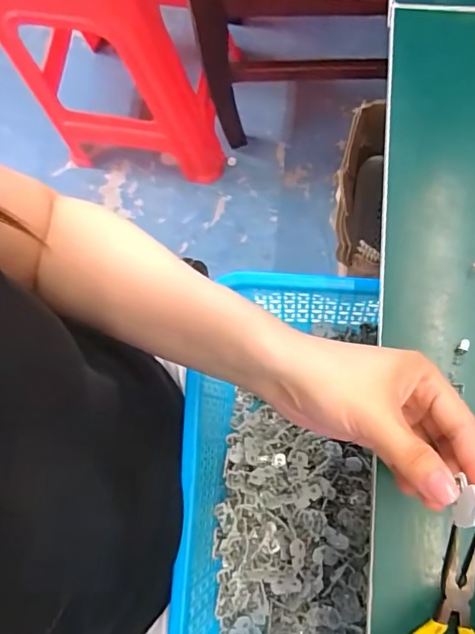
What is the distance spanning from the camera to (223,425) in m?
0.45

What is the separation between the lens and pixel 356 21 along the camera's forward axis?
3.592ft

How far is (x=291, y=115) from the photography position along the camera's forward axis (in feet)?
3.84

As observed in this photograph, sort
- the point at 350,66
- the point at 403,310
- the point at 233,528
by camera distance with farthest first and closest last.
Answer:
the point at 350,66 > the point at 233,528 > the point at 403,310

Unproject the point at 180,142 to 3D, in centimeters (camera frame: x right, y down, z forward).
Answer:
(-9.9, -35.3, 109.4)

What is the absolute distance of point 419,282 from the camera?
1.061ft

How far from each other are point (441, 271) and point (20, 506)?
0.28 meters

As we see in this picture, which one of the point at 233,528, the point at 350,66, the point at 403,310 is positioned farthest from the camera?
the point at 350,66

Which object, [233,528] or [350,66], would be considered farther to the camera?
[350,66]

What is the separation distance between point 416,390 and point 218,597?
29.5cm

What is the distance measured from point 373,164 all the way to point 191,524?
0.74m

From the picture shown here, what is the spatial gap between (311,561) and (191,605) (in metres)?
0.11

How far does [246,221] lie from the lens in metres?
1.21

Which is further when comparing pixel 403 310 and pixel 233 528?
pixel 233 528

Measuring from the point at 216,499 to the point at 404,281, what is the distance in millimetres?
252

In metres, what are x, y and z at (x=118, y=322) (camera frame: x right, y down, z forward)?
(-0.070, 0.007, 0.331)

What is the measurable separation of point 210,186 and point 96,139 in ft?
0.82

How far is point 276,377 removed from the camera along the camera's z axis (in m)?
0.26

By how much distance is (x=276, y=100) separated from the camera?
1169 millimetres

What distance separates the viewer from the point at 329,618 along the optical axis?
0.40 m

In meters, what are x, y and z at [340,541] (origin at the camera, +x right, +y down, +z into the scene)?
(0.094, 0.202, 0.403)

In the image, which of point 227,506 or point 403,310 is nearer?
point 403,310

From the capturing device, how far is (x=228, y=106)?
1101 millimetres
